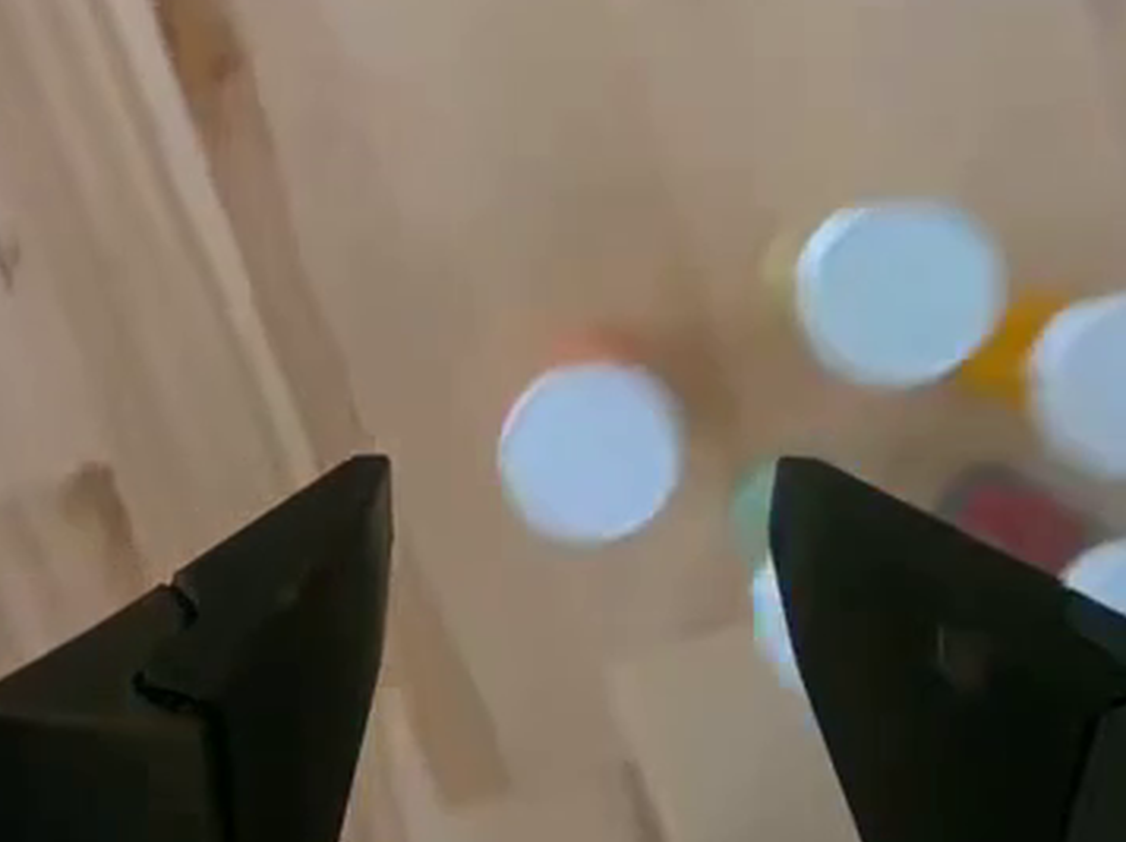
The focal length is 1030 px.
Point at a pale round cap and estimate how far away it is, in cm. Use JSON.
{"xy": [897, 263], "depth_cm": 15.0}
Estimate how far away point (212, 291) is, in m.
0.225
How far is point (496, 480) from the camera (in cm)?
22.5
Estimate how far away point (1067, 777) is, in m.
0.060
